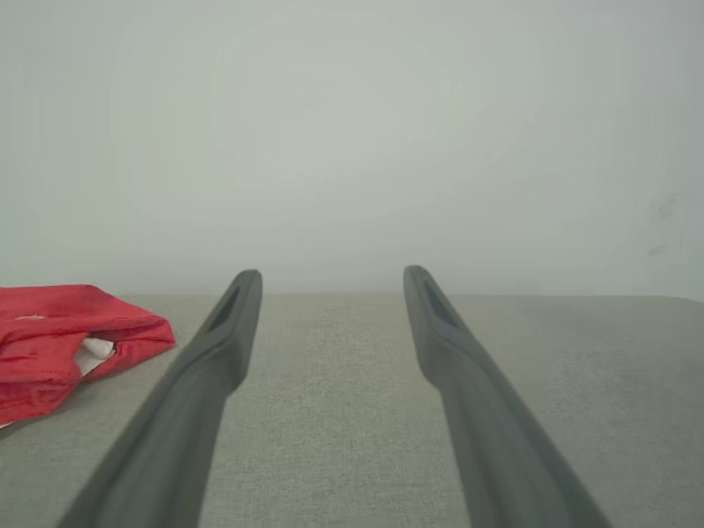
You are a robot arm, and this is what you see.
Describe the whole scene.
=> Two dark grey gripper fingers reach forward, open, over a plain grey surface. A crumpled piece of red fabric with a bit of white showing lies at the left edge. A plain pale wall fills the background.
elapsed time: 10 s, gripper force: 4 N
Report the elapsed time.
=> 10 s
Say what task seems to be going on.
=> possibly handling the red fabric; unclear
Work out how far point (424, 80) is from the camera's viewpoint. I need it in m.
=> 0.567 m
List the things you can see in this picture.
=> red fabric item, gripper fingers, grey surface, pale wall
If you stretched a string from point (406, 347) straight to the garment at (7, 351), how long would it be? I need it in m.
=> 0.344 m
Which is the more distant of point (677, 430) and point (13, 91)?
=> point (13, 91)
In this picture, how far from the camera is the garment at (7, 351)? I need it in m.
=> 0.268 m
